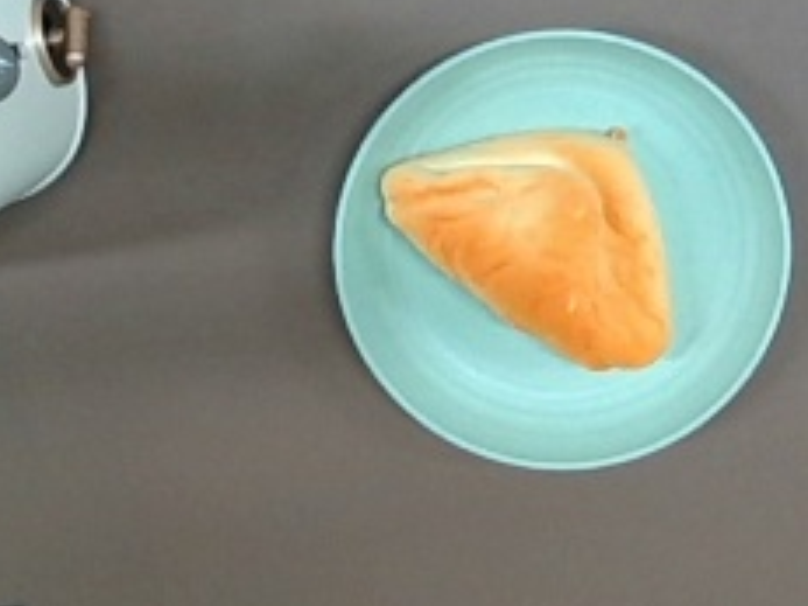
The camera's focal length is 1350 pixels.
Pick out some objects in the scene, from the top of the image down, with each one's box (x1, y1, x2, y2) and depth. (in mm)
- light green plate: [336, 32, 791, 469]; 613 mm
- bread slice: [381, 130, 675, 371]; 566 mm

